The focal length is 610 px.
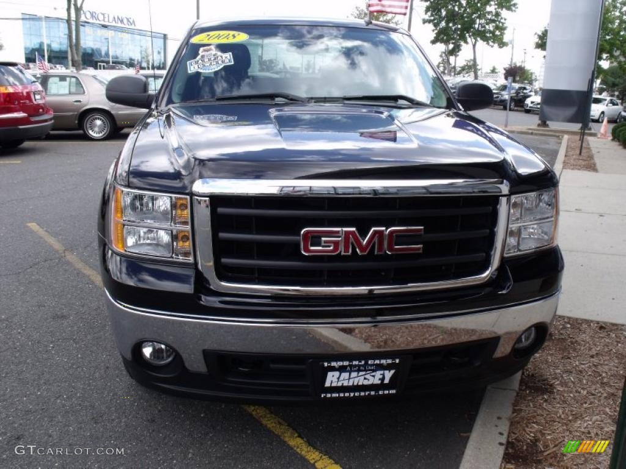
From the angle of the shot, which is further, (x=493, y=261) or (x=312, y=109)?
(x=312, y=109)

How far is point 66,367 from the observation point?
338cm

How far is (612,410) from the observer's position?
302 cm

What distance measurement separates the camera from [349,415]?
2.97 m

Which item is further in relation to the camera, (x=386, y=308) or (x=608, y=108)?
(x=608, y=108)

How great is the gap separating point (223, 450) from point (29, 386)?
1.20 m

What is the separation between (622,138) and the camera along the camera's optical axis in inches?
590

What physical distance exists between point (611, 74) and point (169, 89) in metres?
48.1

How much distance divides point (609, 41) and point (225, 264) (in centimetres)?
4774

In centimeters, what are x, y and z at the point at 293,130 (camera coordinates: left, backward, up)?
(9, -271, 46)

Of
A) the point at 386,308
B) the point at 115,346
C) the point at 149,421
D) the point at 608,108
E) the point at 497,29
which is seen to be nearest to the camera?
the point at 386,308

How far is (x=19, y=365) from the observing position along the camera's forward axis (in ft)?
11.1

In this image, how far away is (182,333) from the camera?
90.7 inches

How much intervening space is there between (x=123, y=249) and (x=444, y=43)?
5051cm

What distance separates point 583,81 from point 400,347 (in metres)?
18.7

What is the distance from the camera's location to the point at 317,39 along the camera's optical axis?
4090 millimetres

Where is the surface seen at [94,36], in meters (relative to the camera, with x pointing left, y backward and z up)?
(18.12, -50.28, 16.40)

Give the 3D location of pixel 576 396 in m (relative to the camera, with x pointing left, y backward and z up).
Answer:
(-1.36, -3.13, -0.84)

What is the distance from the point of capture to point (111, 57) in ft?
174

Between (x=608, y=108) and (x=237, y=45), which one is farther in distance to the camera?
(x=608, y=108)

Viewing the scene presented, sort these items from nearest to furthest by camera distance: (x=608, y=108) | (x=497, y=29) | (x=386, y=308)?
(x=386, y=308) → (x=608, y=108) → (x=497, y=29)

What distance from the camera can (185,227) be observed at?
2.31m

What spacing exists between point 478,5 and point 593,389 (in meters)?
48.4
